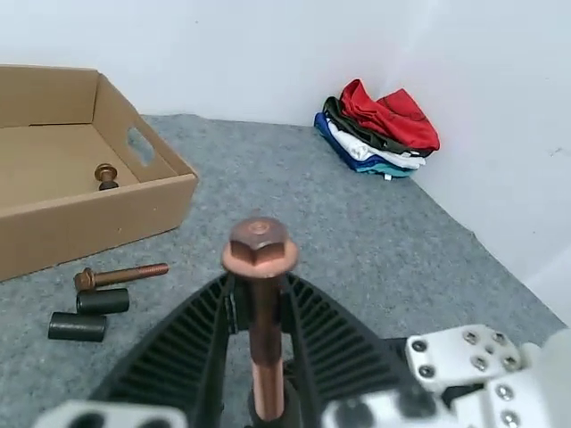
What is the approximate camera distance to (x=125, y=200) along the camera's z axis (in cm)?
32.0

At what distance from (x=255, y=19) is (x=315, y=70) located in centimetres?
15.9

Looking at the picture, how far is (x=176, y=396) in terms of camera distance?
0.079 meters

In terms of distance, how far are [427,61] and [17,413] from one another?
2.479ft

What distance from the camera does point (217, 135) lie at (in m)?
0.580

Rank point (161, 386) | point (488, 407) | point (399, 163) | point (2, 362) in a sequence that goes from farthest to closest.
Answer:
point (399, 163) > point (2, 362) > point (488, 407) > point (161, 386)

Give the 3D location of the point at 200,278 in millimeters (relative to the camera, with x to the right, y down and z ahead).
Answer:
(-77, 60, 371)

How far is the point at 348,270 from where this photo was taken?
1.561 ft

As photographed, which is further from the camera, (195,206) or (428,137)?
(428,137)

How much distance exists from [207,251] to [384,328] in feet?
0.666

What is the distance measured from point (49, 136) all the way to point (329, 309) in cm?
42.3

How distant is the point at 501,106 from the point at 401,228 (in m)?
0.258

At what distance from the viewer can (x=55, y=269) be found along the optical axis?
31.7 centimetres

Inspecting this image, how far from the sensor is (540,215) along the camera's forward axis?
0.618 metres

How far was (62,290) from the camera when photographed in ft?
1.007

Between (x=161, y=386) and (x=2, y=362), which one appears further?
(x=2, y=362)

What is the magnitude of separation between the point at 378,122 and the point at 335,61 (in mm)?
127

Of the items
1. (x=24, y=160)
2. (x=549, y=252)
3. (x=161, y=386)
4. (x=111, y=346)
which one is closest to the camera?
(x=161, y=386)

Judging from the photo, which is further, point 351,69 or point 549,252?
point 351,69

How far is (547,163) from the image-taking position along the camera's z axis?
603 millimetres

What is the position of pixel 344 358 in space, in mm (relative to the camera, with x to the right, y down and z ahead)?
(13, 31, 86)

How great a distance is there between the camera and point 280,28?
1.898ft

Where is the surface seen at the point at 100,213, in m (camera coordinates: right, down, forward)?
(-0.141, 0.000, 0.310)
